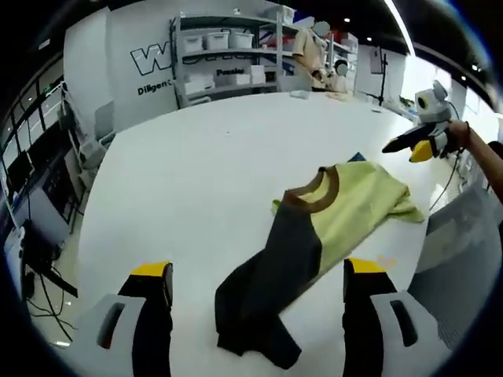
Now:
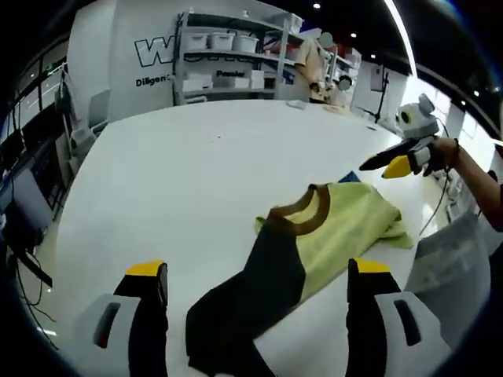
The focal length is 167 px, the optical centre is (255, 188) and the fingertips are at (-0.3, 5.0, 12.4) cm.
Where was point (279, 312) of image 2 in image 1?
[301, 285]
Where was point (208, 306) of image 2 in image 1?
[235, 284]
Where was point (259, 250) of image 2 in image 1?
[278, 229]
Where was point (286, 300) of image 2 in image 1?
[306, 272]
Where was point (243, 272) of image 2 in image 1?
[265, 250]
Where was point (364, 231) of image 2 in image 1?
[373, 207]
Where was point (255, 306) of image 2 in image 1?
[278, 278]
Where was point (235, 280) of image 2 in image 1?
[258, 258]
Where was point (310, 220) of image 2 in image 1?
[322, 199]
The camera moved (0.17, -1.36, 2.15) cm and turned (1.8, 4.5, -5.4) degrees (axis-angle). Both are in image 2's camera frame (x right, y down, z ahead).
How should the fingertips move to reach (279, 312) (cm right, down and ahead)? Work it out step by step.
Match in image 1: (301, 285)
Lens distortion: too large to triangulate
Depth by eye ≈ 13.7 cm
Right of the camera ≈ 2.5 cm
Down from the camera ≈ 12.9 cm
From the fingertips = (right, down, depth) − fingertips = (2.5, 12.9, 13.7) − (-0.3, 5.0, 12.4) = (2.8, 7.9, 1.3) cm
Between the fingers? no
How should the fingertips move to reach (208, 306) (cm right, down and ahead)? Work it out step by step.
Match in image 1: (235, 284)
Lens distortion: too large to triangulate
Depth by eye ≈ 13.1 cm
Right of the camera ≈ -4.6 cm
Down from the camera ≈ 11.7 cm
From the fingertips = (right, down, depth) − fingertips = (-4.6, 11.7, 13.1) − (-0.3, 5.0, 12.4) = (-4.3, 6.7, 0.7) cm
Between the fingers? no
